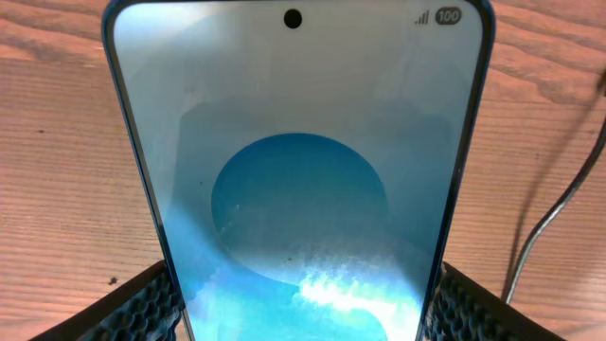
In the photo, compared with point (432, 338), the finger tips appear higher.
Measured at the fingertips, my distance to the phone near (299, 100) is 0.057m.
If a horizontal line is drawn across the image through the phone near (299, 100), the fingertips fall below it.
